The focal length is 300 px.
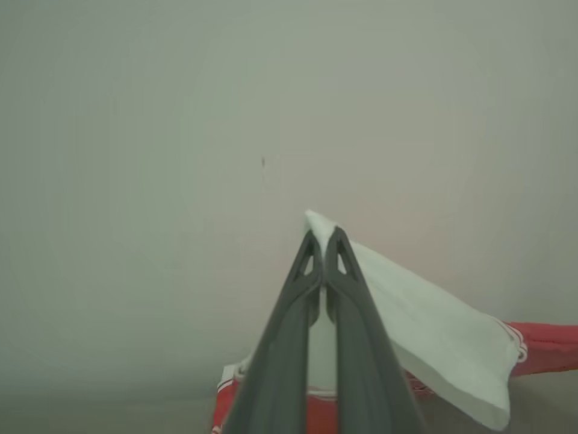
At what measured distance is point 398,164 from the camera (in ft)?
1.36

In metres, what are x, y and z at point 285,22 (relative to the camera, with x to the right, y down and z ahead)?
(-0.004, -0.227, 0.348)

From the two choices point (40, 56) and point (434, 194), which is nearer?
point (40, 56)

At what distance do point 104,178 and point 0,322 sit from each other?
0.713ft

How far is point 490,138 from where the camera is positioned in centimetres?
43.5

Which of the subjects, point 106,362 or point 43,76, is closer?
point 43,76

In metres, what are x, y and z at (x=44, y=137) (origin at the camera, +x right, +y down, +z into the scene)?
(-0.259, -0.085, 0.331)

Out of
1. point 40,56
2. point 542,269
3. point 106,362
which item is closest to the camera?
point 40,56

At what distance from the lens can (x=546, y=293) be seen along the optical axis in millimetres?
543

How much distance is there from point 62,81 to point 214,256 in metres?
0.25

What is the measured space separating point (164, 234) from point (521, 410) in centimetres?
54.2

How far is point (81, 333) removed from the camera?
381 mm

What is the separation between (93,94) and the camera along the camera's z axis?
33.1cm

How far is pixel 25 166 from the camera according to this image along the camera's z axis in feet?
1.09

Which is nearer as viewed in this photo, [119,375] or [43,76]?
[43,76]

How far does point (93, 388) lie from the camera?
1.313 feet

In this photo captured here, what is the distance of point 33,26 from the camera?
0.31 meters

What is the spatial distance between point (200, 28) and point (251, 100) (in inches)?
3.51

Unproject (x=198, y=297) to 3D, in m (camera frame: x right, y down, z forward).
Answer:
(-0.120, 0.109, 0.401)

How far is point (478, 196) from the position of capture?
1.492ft

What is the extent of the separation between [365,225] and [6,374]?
20.07 inches

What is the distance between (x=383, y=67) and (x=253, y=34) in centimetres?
16.9

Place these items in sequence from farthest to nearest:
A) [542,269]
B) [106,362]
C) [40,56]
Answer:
[542,269]
[106,362]
[40,56]
